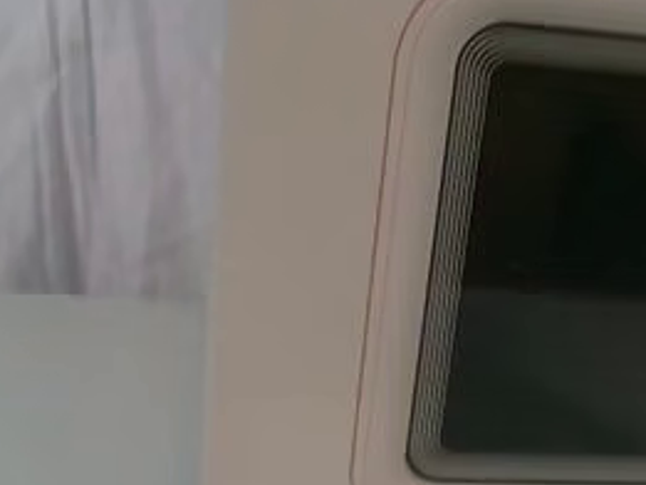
distance camera the spot at pixel (320, 184)

23.4cm

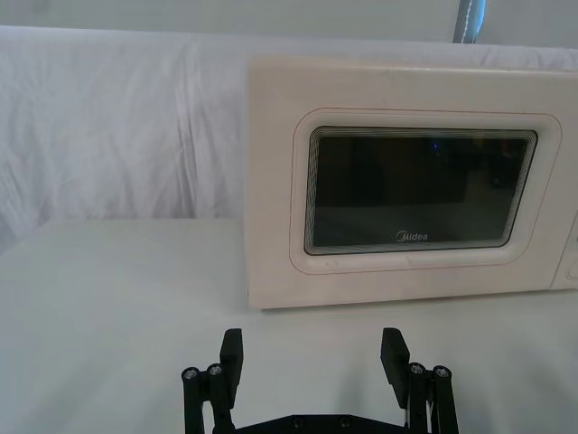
distance camera the spot at pixel (200, 85)

62.7cm

